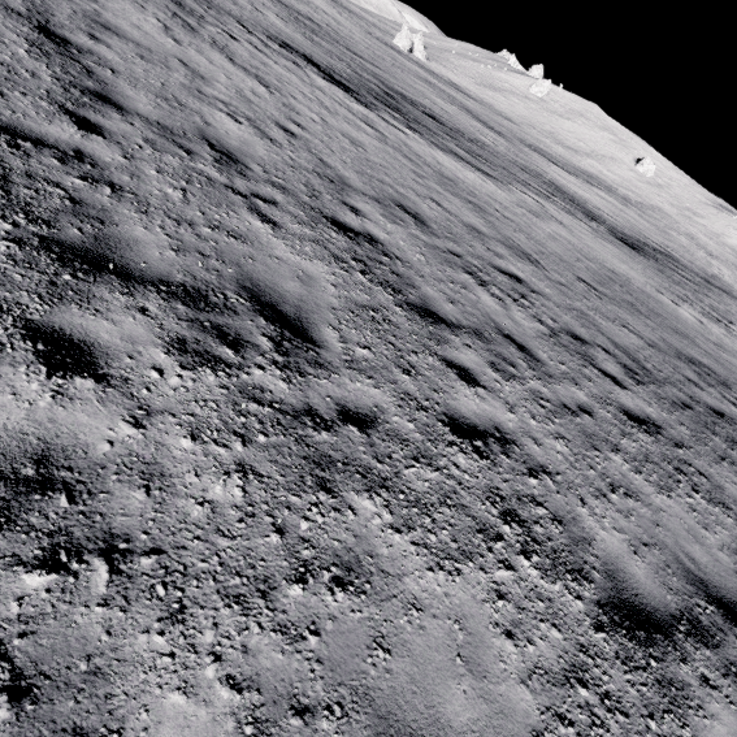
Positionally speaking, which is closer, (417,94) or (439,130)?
(439,130)

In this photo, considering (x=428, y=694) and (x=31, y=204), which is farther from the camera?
(x=31, y=204)

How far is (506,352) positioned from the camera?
6373mm

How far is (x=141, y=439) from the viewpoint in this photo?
2.83 m

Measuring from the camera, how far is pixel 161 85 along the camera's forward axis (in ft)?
25.2

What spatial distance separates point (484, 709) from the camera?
2.64m

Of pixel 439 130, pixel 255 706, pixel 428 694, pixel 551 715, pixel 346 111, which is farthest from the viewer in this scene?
pixel 439 130

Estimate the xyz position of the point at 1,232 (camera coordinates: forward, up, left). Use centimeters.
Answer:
(351, 114, 304)

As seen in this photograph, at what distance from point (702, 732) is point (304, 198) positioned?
7.77 meters

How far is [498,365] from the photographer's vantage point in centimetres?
595

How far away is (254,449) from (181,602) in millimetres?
1099

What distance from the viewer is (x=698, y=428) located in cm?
792

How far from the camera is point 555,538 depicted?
13.1 ft

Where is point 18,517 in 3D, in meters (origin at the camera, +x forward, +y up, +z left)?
(2.25, -0.77, 1.81)

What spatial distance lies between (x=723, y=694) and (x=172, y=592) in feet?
15.0

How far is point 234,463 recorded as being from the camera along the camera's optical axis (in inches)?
119

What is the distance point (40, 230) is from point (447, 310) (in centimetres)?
500

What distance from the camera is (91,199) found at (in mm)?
4361

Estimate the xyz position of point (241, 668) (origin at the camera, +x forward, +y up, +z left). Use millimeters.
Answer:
(2237, -1554, 657)

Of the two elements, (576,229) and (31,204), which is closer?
(31,204)

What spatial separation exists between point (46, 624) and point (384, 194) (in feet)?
29.8

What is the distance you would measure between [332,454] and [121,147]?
16.3 feet

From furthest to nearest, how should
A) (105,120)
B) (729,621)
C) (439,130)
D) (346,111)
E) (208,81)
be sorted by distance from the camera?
(439,130) → (346,111) → (208,81) → (105,120) → (729,621)
